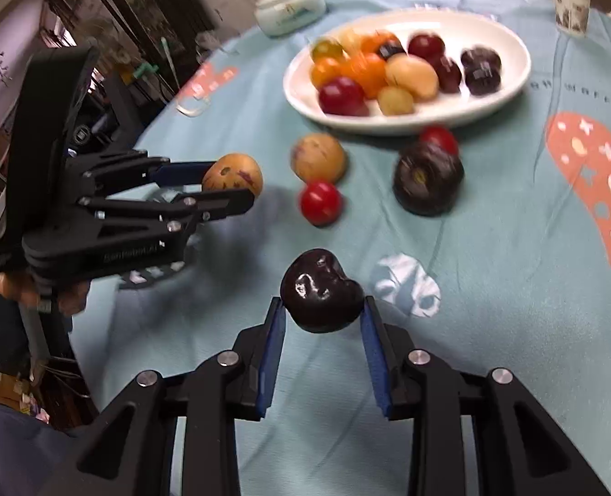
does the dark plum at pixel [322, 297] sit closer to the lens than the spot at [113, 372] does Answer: yes
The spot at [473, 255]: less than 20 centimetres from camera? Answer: yes
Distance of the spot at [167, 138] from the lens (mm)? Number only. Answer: 359
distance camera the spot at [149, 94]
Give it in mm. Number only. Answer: 2218
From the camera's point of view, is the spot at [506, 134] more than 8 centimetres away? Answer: yes
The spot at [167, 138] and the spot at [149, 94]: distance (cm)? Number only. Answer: 270.7
